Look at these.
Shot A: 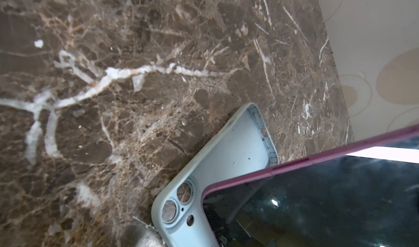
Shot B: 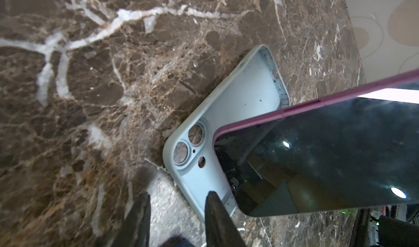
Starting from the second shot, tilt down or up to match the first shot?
up
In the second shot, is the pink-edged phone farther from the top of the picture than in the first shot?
no
